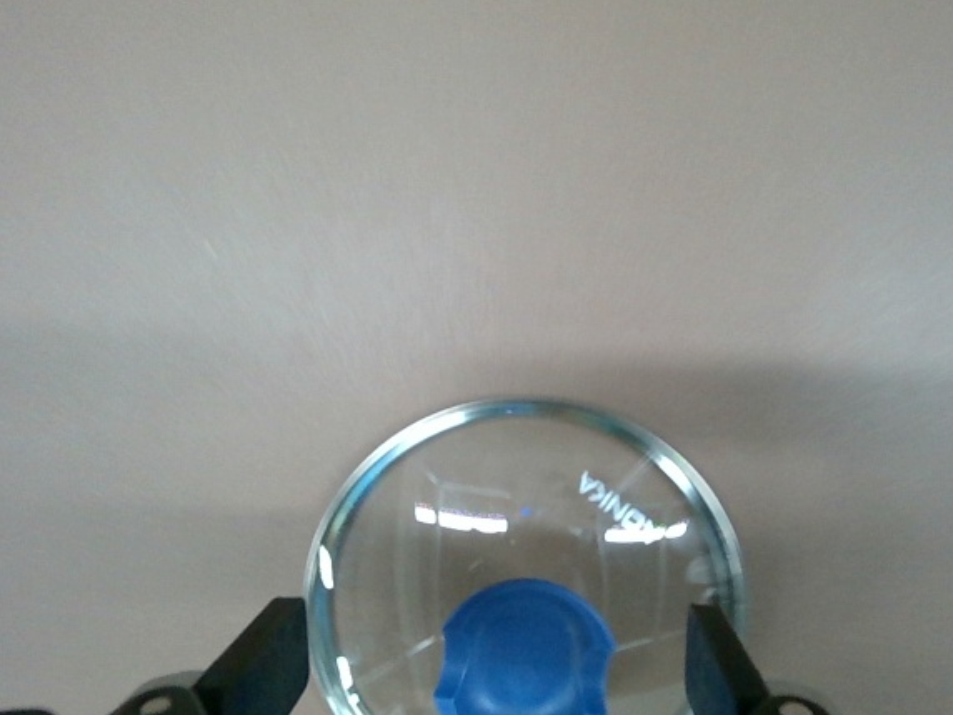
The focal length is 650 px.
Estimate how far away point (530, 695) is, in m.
0.192
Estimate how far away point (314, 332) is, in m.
0.250
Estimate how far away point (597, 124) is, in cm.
24.7
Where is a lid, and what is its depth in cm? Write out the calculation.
Position in the image: (508, 565)
Edges: (307, 592), (742, 596)
Apparent size = √((742 - 307)² + (596 - 592)²) = 435 px
Actual size ≈ 17.1 cm
Distance = focal length · actual size / apparent size = 650 · 17.1 / 435 = 25.6 cm
